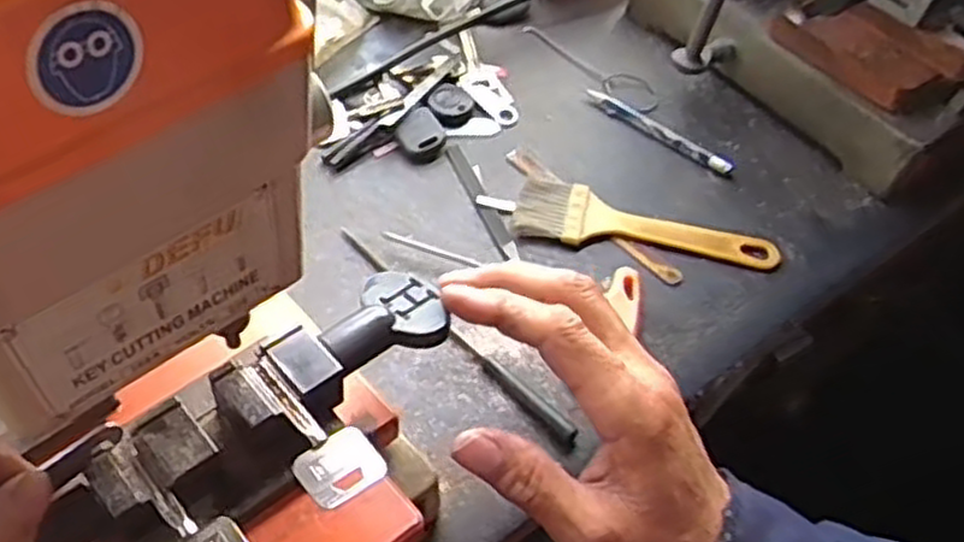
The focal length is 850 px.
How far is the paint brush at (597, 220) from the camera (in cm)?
49.3
